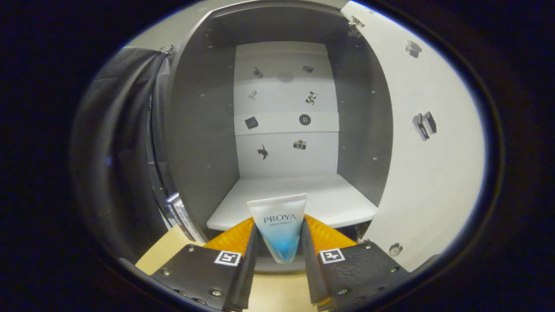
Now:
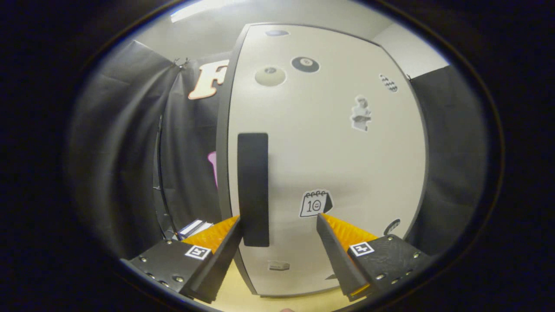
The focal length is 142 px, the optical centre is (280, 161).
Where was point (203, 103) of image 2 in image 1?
hidden
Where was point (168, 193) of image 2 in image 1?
[161, 166]
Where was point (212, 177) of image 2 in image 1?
hidden
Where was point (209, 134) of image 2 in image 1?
hidden
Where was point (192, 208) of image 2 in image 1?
hidden
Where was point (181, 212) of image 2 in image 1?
[174, 183]
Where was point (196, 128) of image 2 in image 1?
hidden
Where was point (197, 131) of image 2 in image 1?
hidden
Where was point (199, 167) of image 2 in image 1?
hidden
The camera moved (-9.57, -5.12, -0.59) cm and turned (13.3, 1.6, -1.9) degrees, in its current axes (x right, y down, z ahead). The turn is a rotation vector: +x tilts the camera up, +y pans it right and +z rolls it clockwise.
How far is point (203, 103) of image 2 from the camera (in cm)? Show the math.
In image 1: hidden, so can't triangulate
Estimated depth ≈ 57.8 cm
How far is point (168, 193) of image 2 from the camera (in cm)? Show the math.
In image 1: (161, 166)
Lens distortion: too large to triangulate
Estimated depth ≈ 55.3 cm
